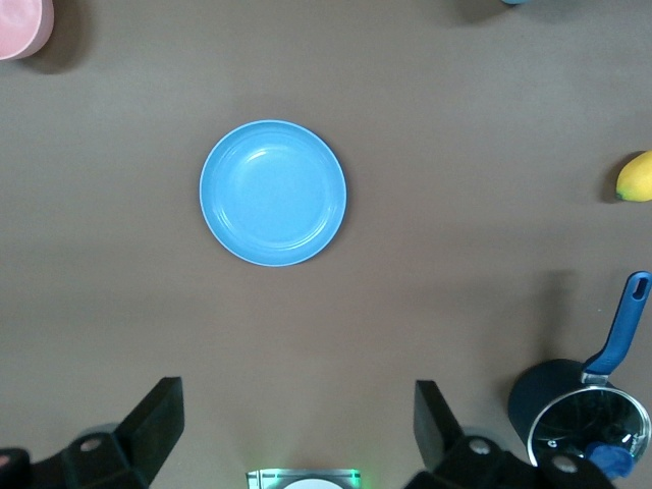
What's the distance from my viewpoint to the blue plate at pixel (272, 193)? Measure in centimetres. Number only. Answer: 55.1
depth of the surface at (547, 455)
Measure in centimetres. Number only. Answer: 10.1
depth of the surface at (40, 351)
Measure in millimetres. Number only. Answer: 624
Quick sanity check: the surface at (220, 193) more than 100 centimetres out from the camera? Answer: no
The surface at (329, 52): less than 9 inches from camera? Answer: no
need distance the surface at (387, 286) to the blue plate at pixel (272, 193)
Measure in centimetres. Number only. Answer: 21.9
